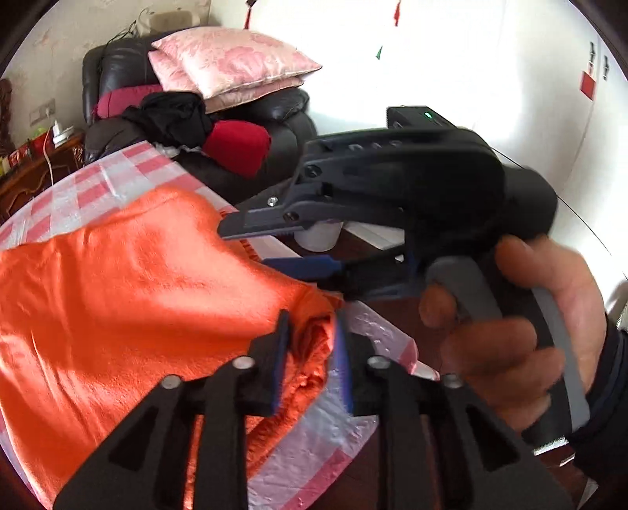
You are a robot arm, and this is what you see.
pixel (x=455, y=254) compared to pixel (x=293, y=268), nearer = Pixel (x=455, y=254).
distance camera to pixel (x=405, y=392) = 0.062m.
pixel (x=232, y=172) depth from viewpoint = 0.650m.
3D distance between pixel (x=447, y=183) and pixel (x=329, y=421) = 0.159m.
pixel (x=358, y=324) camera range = 0.195m.
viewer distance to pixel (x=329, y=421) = 0.140m.
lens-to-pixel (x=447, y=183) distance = 0.079m.
